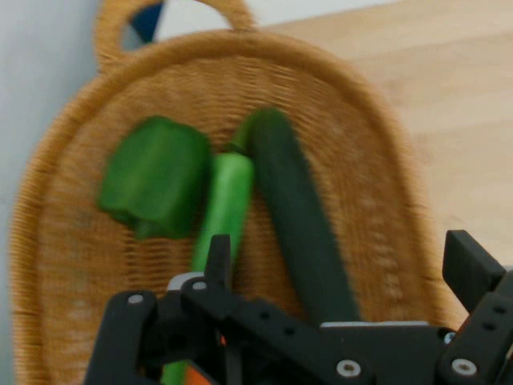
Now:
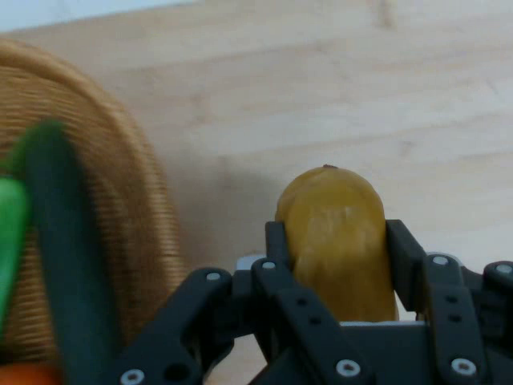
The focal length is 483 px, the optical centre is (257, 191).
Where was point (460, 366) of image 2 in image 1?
on the gripper
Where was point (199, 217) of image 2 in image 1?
hidden
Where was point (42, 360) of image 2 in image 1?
hidden
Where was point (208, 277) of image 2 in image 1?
on the gripper
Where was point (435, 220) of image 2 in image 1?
out of view
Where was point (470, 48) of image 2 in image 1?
out of view
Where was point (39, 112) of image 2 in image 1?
[254, 98]
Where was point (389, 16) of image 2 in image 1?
out of view
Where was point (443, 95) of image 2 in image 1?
out of view
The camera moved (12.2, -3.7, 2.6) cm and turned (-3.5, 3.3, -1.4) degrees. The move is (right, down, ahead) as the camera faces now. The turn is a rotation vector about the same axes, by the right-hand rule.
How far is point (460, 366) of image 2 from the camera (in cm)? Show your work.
In image 1: it moves with the camera, so can't triangulate
Depth: about 9.6 cm
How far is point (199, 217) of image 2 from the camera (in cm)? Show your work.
In image 1: hidden, so can't triangulate
Depth: about 33.2 cm
